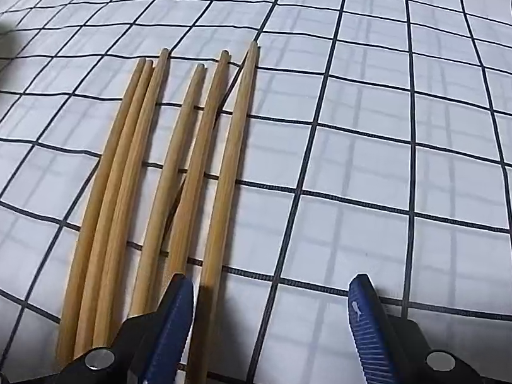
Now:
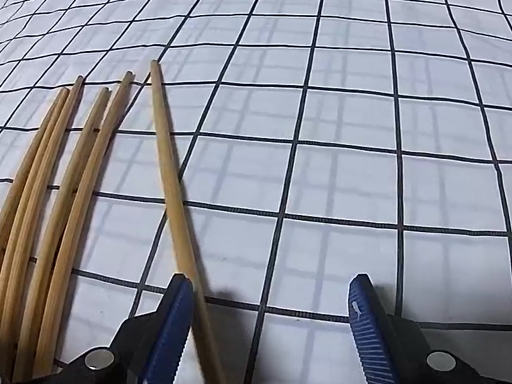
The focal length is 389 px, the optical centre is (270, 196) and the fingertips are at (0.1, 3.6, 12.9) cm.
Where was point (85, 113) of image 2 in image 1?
[178, 88]
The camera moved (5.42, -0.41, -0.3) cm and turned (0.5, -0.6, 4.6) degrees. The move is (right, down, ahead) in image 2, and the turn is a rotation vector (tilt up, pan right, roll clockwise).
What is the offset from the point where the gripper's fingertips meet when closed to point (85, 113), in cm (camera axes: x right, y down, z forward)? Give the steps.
In image 1: (178, 88)
Lens distortion: too large to triangulate
Depth ~ 20.0 cm
Right of the camera ~ -10.6 cm
Down from the camera ~ -4.8 cm
From the fingertips = (right, down, depth) - fingertips = (-10.6, -4.8, 20.0) - (0.1, 3.6, 12.9) = (-10.7, -8.4, 7.1) cm
Between the fingers? no
